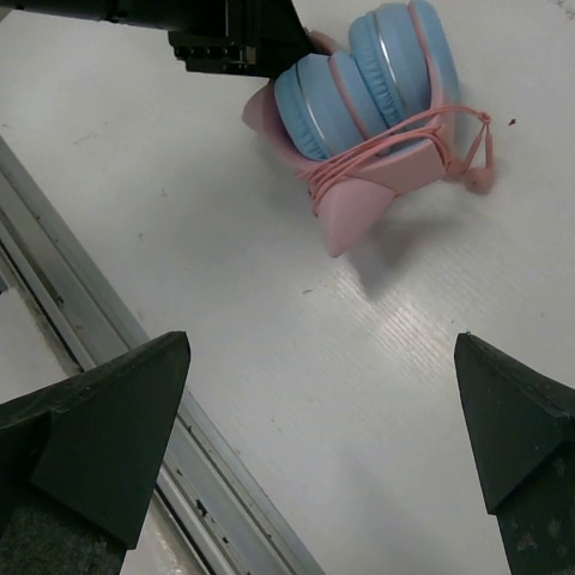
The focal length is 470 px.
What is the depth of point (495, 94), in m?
0.329
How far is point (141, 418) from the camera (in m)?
0.114
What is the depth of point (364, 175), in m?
0.268
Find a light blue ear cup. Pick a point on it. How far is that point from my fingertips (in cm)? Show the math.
Where the fingertips would meet: at (319, 344), depth ≈ 14.9 cm
Light blue ear cup: at (387, 48), depth ≈ 26.7 cm
Ahead = object depth - fingertip depth = 26.7 - 14.9 = 11.8 cm
Right of the fingertips ≈ 3.4 cm
Down from the fingertips ≈ -15.4 cm
Distance = √(ahead² + right² + down²) = √(11.8² + 3.4² + (-15.4)²) = 19.7 cm
